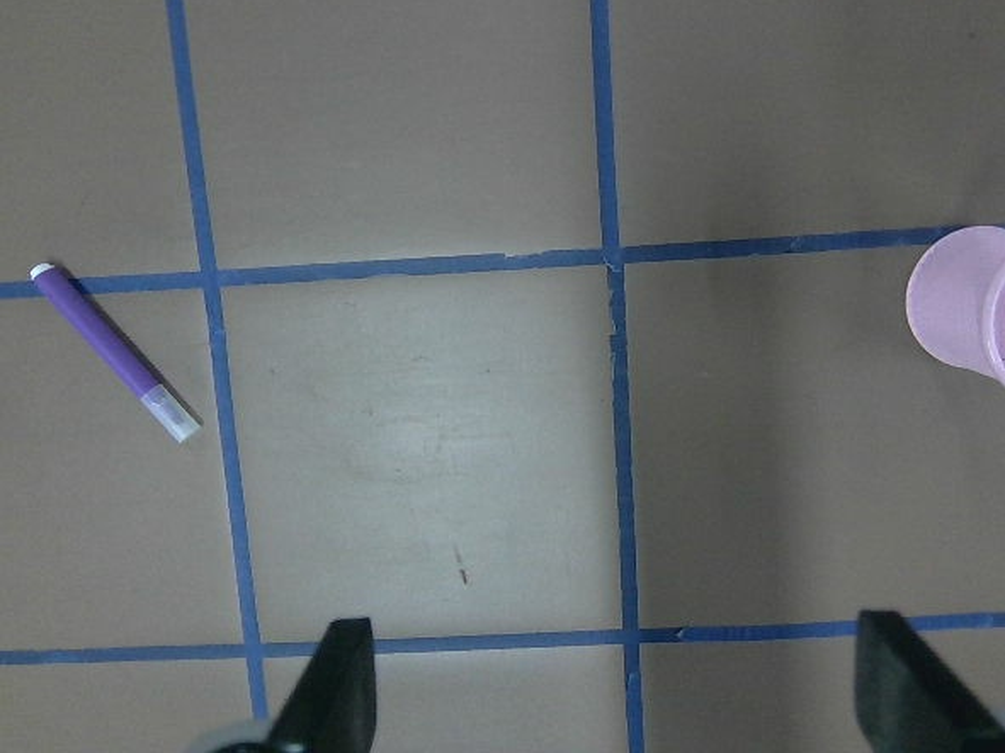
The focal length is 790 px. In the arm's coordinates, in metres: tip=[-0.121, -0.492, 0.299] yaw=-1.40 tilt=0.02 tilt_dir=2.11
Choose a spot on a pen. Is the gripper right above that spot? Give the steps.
Pen: at (51, 281)
Spot straight below the gripper: (584, 379)
Gap right in the image ≈ -0.314 m
Gap up in the image ≈ 0.065 m
Image right, in the arm's axes = (cos(yaw), sin(yaw)) = (cos(-1.40), sin(-1.40)) = (0.170, -0.985)
Image up, in the arm's axes = (-sin(yaw), cos(yaw)) = (0.985, 0.170)
Move = gap right × image right + gap up × image up = -0.314 × (0.170, -0.985) + 0.065 × (0.985, 0.170) = (0.011, 0.320) m
Target = tip + move = (-0.121, -0.492) + (0.011, 0.320) = (-0.110, -0.172) m
Length of the move = √(0.011² + 0.320²) = 0.320 m
Lined up (within 0.02 m)? 0.320 ≥ 0.02, so no
